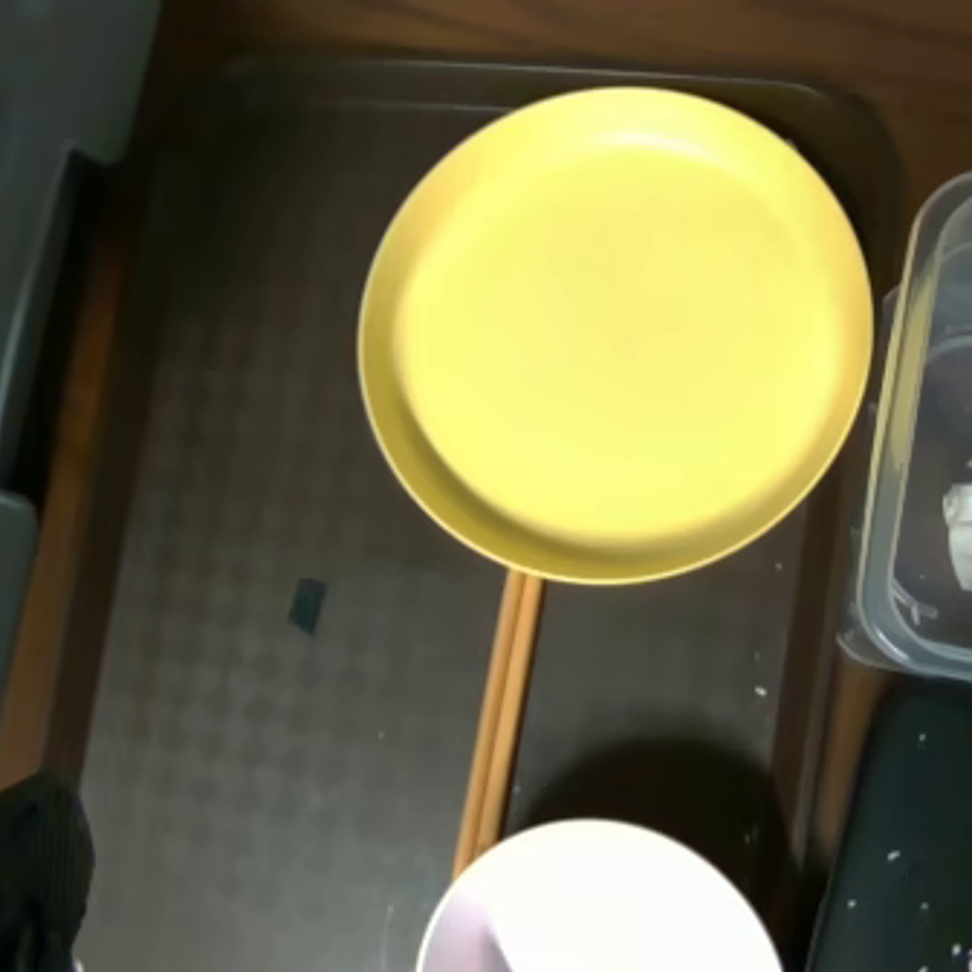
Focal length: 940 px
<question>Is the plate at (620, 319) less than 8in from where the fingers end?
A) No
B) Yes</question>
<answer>A</answer>
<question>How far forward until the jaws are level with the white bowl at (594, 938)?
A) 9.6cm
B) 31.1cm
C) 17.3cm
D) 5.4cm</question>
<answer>C</answer>
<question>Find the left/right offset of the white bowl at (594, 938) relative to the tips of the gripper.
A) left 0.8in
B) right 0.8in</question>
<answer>B</answer>
